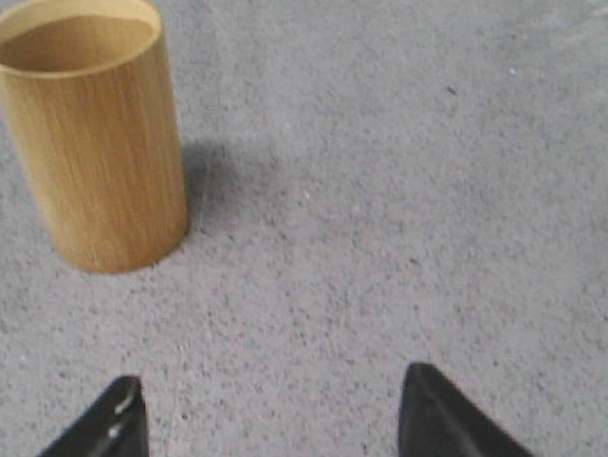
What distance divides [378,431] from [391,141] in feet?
0.706

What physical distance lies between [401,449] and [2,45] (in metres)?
0.296

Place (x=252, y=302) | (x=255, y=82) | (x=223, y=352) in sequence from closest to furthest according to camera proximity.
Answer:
(x=223, y=352), (x=252, y=302), (x=255, y=82)

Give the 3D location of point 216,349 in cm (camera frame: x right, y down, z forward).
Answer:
(-4.4, 6.1, 35.1)

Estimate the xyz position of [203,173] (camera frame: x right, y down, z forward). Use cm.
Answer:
(-6.4, -3.5, 44.9)

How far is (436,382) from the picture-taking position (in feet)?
0.353

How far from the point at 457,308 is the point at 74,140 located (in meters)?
0.209

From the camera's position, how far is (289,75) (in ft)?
1.739

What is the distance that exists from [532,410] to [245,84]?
307mm

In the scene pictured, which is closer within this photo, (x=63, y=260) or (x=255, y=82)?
(x=63, y=260)

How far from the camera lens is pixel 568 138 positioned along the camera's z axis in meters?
0.477

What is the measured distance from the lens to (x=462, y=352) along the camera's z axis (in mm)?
353

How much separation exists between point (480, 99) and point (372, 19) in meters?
0.134

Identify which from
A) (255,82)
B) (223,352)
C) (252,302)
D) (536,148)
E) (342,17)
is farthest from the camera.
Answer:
(342,17)

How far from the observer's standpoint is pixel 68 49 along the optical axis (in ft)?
1.172

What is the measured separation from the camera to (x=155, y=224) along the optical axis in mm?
377

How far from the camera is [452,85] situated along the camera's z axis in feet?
1.712

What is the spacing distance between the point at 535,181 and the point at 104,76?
0.273m

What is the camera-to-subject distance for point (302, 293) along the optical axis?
1.242 feet

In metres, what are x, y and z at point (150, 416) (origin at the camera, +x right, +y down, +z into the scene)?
(-0.071, 0.087, 0.325)

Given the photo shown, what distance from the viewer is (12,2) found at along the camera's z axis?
606 millimetres

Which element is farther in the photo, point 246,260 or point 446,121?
point 446,121

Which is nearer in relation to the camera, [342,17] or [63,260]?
[63,260]
